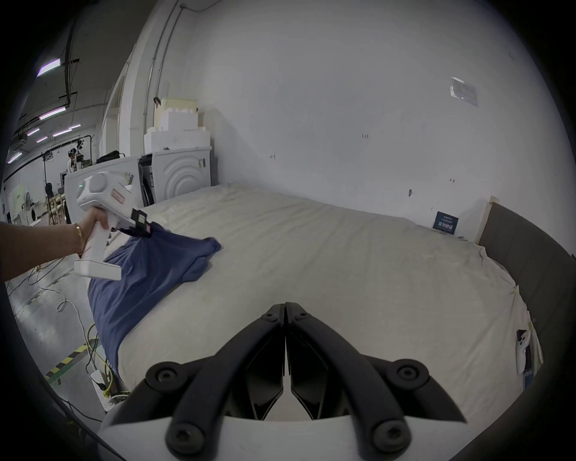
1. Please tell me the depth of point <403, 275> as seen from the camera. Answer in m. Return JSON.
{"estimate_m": 0.42}
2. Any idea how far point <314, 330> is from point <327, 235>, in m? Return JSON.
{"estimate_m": 0.57}
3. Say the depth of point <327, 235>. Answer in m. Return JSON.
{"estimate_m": 0.63}
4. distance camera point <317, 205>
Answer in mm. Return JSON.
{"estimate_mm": 983}
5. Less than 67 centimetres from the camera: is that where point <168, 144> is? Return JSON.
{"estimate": false}
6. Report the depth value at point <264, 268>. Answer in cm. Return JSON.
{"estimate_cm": 43}
